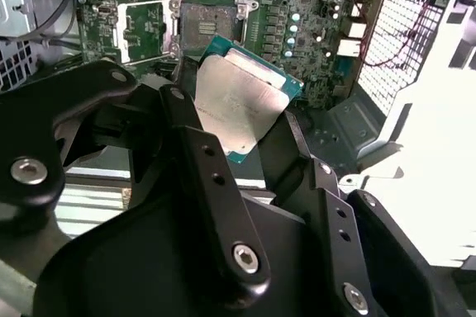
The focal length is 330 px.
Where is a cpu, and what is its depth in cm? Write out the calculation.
Pixel: (239, 101)
Edge pixels: (196, 78), (272, 125)
Size in the image = √((272 - 196)² + (125 - 78)²) = 89 px
Physical size ≈ 4.3 cm
Distance = focal length × physical size / size in the image = 330 × 4.3 / 89 = 15.9 cm
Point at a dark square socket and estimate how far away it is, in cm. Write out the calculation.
Pixel: (208, 18)
Edge pixels: (179, 29), (235, 29)
Size in the image = 235 - 179 = 56 px
Physical size ≈ 6.0 cm
Distance = focal length × physical size / size in the image = 330 × 6.0 / 56 = 35.4 cm
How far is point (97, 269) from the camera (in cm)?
5.7
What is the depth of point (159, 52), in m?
0.38
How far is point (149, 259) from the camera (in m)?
0.06
